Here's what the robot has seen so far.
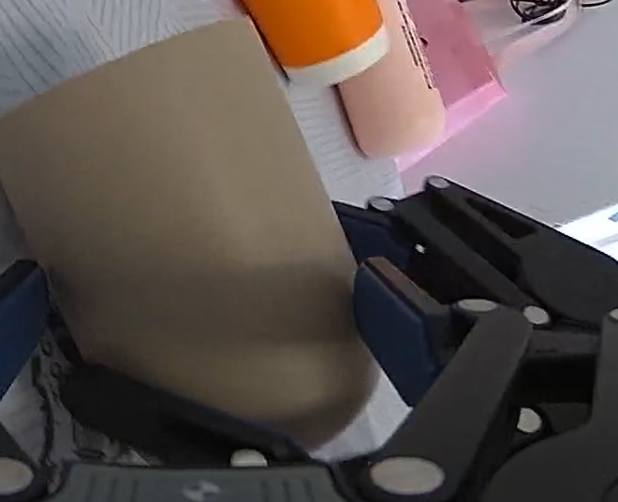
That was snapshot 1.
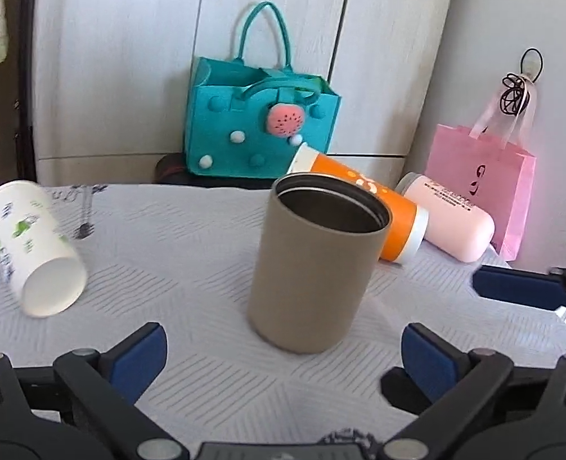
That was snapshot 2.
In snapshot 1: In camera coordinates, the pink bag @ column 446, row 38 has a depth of 95.0 centimetres.
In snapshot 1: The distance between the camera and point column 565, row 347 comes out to 9.9 centimetres.
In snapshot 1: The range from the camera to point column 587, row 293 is 19.4 centimetres.
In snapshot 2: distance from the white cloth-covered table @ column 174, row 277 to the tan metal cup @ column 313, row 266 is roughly 13.2 centimetres
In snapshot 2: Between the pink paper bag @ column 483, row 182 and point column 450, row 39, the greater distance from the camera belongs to point column 450, row 39.
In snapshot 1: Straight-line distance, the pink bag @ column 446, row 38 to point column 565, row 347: 92.1 centimetres.
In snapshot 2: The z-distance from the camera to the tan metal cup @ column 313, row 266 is 23.6 centimetres.
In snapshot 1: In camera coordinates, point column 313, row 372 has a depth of 15.1 centimetres.
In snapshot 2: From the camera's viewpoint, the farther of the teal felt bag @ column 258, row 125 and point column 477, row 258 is the teal felt bag @ column 258, row 125.
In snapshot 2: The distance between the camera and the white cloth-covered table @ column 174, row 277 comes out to 31.8 centimetres.
